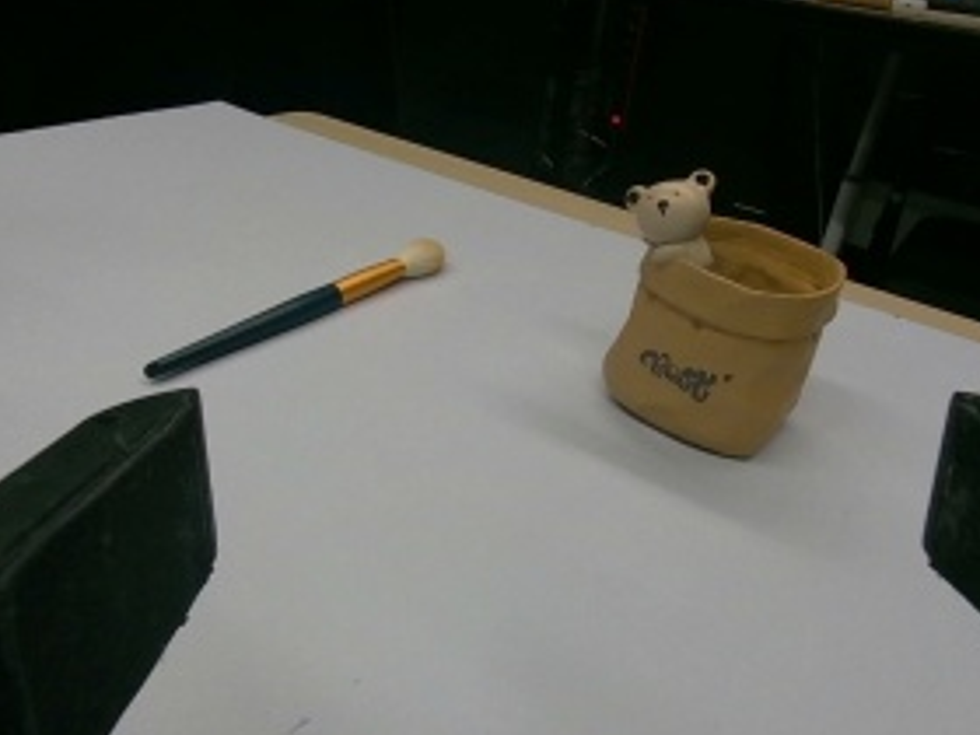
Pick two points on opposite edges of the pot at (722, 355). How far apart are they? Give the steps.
Actual size ≈ 9.8 cm
Edges: (654, 429), (744, 224)
Size in pixels = √((744 - 654)² + (429 - 224)²) = 224 px
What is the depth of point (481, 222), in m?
0.513
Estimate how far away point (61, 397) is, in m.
0.309
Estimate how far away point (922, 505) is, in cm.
29.8
